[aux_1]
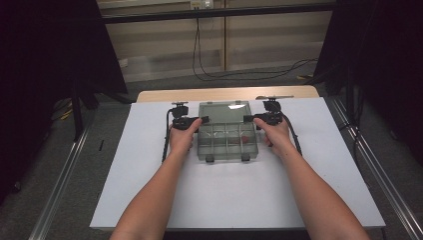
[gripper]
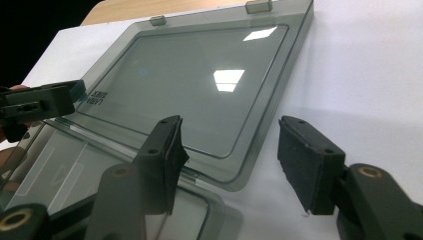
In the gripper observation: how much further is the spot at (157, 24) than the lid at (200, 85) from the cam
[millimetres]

~67mm

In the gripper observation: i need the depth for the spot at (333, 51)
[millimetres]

~129mm

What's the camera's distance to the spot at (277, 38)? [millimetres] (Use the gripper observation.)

~150mm

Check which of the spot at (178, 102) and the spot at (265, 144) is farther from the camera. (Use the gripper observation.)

The spot at (178, 102)

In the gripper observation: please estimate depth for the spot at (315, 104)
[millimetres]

~120mm

